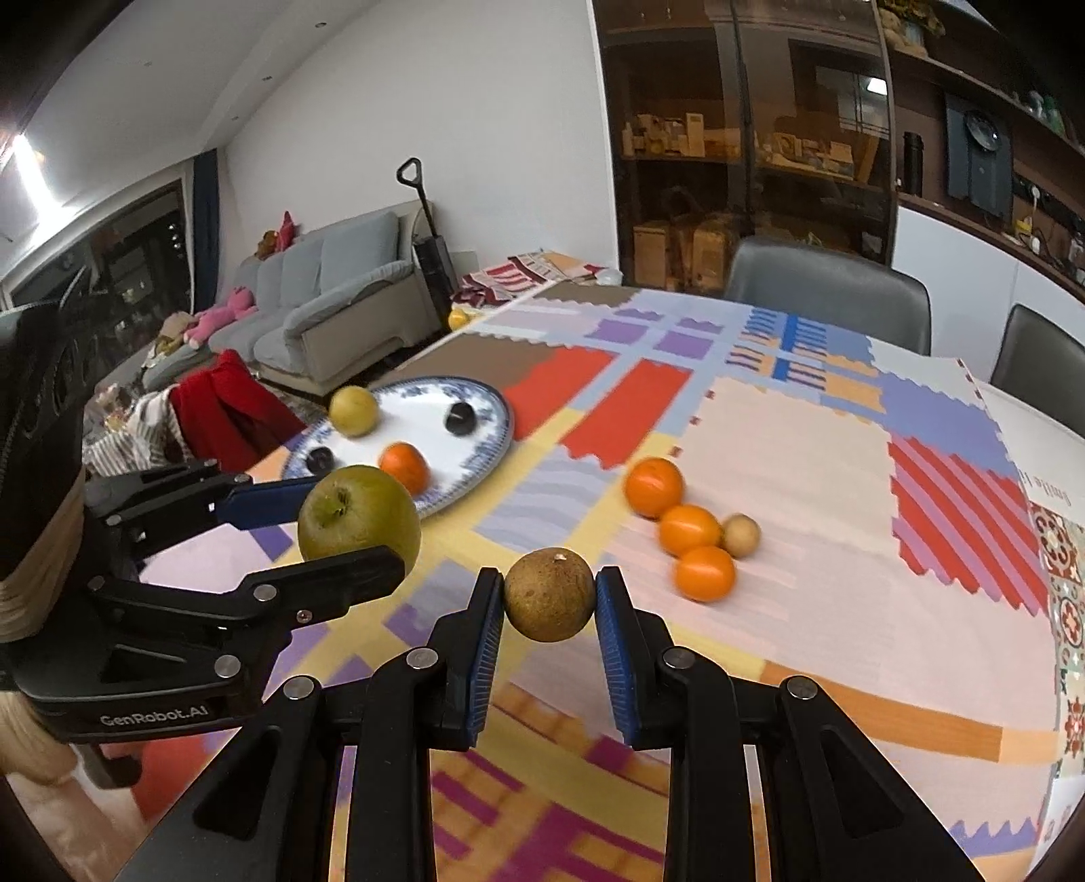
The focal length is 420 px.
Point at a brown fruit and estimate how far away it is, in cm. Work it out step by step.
Position in the image: (551, 583)
Opposite edges: (549, 547), (549, 642)
Size in the image = 642 − 547 = 95 px
Actual size ≈ 2.7 cm
Distance = focal length × actual size / size in the image = 420 × 2.7 / 95 = 11.9 cm
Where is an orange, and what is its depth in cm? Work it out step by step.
Position in the image: (653, 488)
Opposite edges: (628, 503), (678, 469)
Size in the image = √((678 − 628)² + (503 − 469)²) = 60 px
Actual size ≈ 3.8 cm
Distance = focal length × actual size / size in the image = 420 × 3.8 / 60 = 26.6 cm
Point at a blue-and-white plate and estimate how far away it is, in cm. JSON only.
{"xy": [412, 406], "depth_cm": 40.9}
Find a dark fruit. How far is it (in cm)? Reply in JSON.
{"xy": [461, 420], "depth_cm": 34.9}
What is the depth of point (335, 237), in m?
2.066
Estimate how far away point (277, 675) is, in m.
0.197
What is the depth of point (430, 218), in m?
1.675
